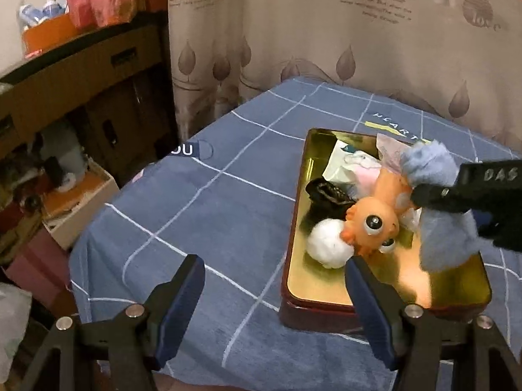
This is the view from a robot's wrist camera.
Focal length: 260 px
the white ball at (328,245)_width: 3.2 centimeters
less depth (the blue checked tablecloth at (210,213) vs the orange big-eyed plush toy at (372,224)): The orange big-eyed plush toy
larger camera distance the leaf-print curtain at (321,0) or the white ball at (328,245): The leaf-print curtain
